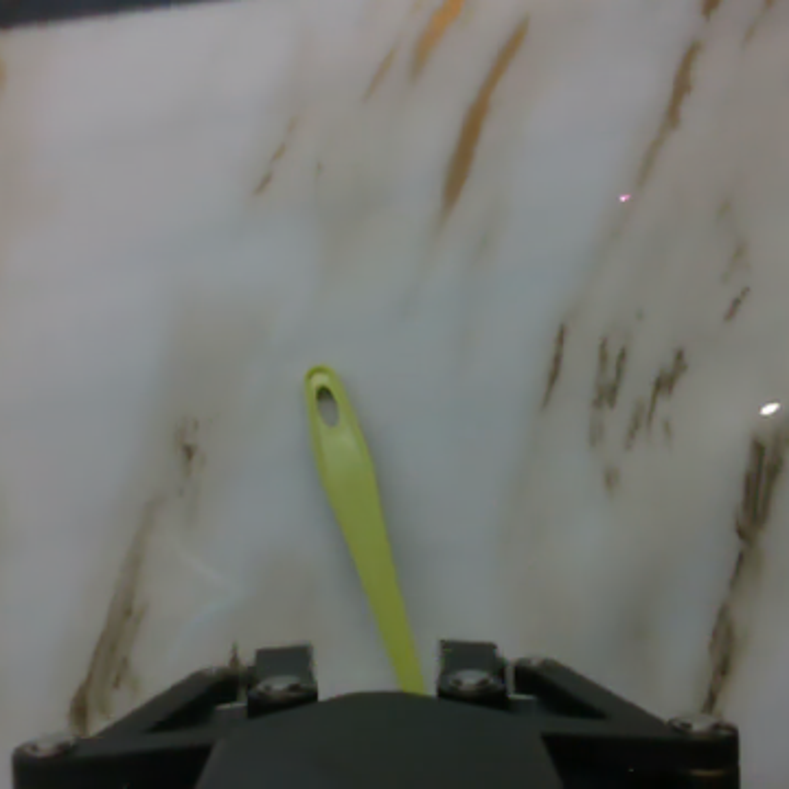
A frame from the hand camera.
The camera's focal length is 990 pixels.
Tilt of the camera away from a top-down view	4°
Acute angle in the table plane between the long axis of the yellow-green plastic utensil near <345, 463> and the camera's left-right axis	75°
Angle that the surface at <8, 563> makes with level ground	0°
